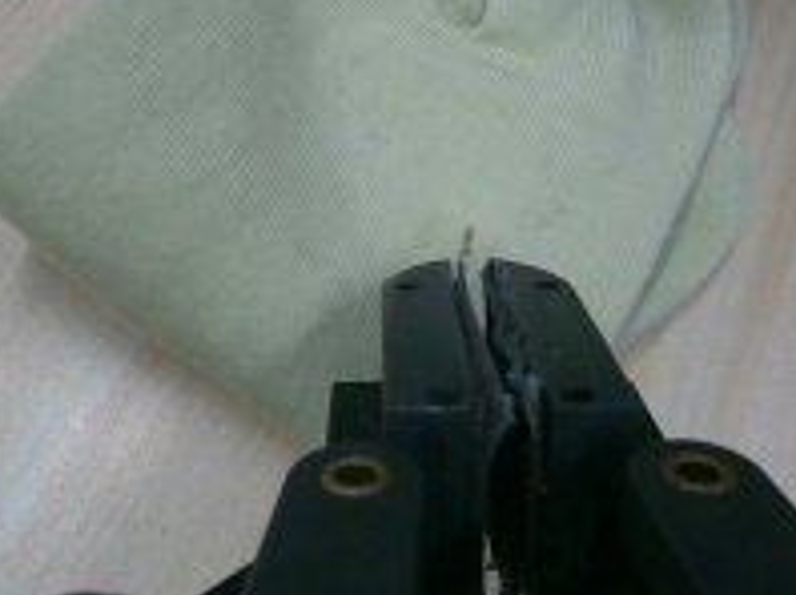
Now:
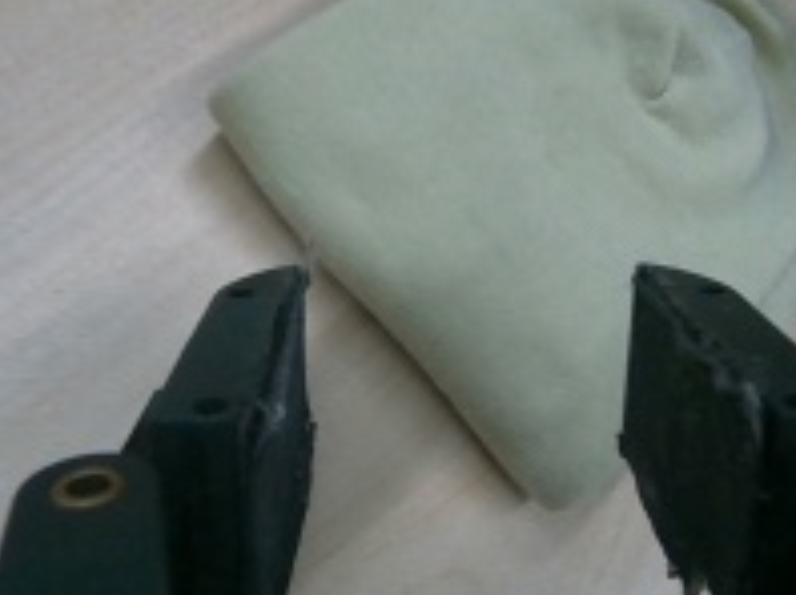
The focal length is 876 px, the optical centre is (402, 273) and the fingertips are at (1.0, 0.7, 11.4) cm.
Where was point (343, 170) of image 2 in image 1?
[133, 233]
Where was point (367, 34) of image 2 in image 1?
[102, 67]
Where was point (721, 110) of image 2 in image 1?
[557, 9]
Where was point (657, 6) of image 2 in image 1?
out of view
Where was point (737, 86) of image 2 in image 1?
out of view
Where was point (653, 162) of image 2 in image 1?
[497, 91]
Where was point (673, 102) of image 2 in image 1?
[498, 20]
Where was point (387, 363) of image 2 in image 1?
[245, 425]
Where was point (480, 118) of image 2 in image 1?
[278, 119]
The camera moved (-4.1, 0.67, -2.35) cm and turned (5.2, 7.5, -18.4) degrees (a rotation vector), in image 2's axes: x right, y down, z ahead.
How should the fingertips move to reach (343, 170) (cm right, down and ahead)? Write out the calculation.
In image 1: (133, 233)
Lens distortion: small
With the camera's turn undone = (133, 233) rotated by (-5.2, -7.5, 18.4) degrees = (20, 206)
Disparity in x = 20 − 343 = -323 px
Pixels from centre = 20 − 402 = -382 px
Depth = (focal length × move right − pixels from centre × move ahead) / disparity = (876 × (-4.1) − (-382) × (-2.35)) / (-323) = (-3591.6 − 897.7) / (-323) = -4489.3 / (-323) = 13.9 cm
Right of the camera = (x − centre x) × depth / focal length = (343 − 402) × 13.9 / 876 = -0.9 cm
Down from the camera = (y − centre y) × depth / focal length = (170 − 273) × 13.9 / 876 = -1.6 cm
From the fingertips = (right, down, depth) − fingertips = (-0.9, -1.6, 13.9) − (1.0, 0.7, 11.4) = (-1.9, -2.3, 2.5) cm
Between the fingers? no
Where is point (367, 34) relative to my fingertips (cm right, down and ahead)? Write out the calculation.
In image 1: (102, 67)
Lens distortion: small
With the camera's turn undone = (102, 67) rotated by (-5.2, -7.5, 18.4) degrees = (49, 36)
Disparity in x = 49 − 367 = -318 px
Pixels from centre = 49 − 402 = -353 px
Depth = (focal length × move right − pixels from centre × move ahead) / disparity = (876 × (-4.1) − (-353) × (-2.35)) / (-318) = (-3591.6 − 829.55) / (-318) = -4421.15 / (-318) = 13.9 cm
Right of the camera = (x − centre x) × depth / focal length = (367 − 402) × 13.9 / 876 = -0.6 cm
Down from the camera = (y − centre y) × depth / focal length = (34 − 273) × 13.9 / 876 = -3.8 cm
From the fingertips = (right, down, depth) − fingertips = (-0.6, -3.8, 13.9) − (1.0, 0.7, 11.4) = (-1.6, -4.5, 2.5) cm
Between the fingers? no
